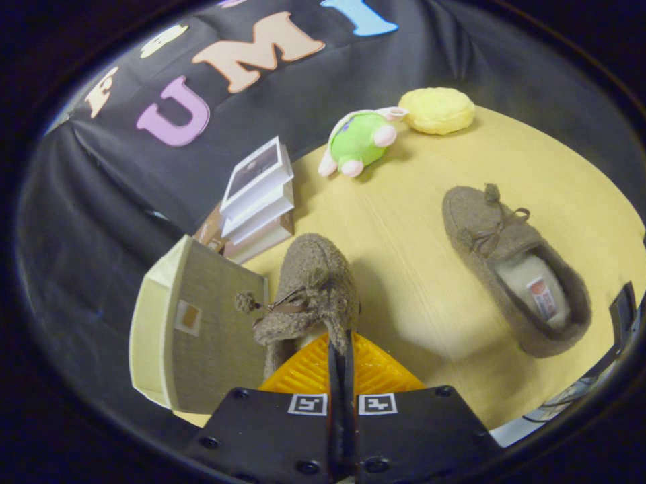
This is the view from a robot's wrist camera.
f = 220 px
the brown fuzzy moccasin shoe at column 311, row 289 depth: 14.5 centimeters
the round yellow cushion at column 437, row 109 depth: 32.7 centimeters
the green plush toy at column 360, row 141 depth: 36.6 centimeters
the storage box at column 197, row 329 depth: 20.0 centimeters
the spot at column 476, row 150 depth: 30.4 centimeters
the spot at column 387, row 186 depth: 37.0 centimeters
